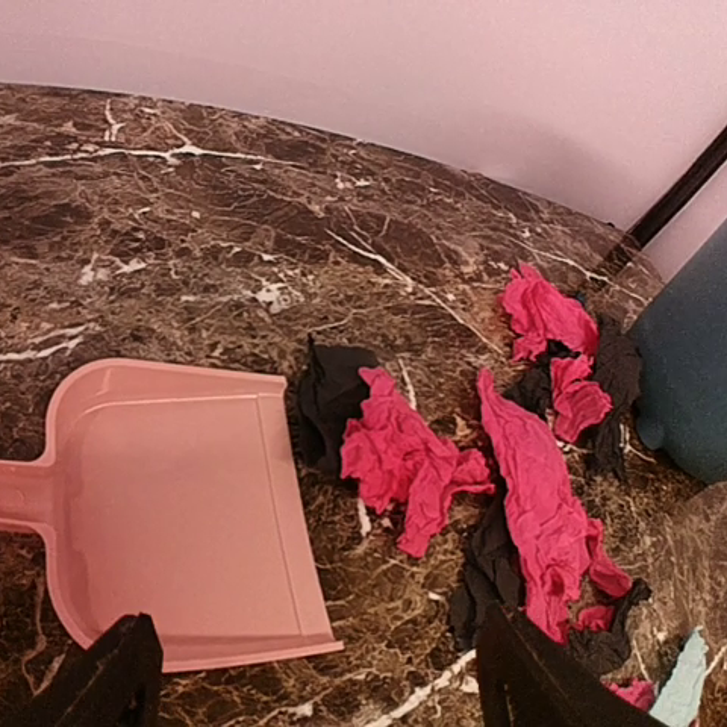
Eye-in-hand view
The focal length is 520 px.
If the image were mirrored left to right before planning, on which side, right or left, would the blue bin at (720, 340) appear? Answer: left
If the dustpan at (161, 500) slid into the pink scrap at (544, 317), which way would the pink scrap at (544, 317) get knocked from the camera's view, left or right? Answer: right
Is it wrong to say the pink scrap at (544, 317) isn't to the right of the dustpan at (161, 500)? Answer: yes
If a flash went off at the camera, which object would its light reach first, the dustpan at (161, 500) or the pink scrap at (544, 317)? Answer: the dustpan
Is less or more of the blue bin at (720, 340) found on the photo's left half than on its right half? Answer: less
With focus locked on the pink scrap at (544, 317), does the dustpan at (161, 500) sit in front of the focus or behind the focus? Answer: in front of the focus
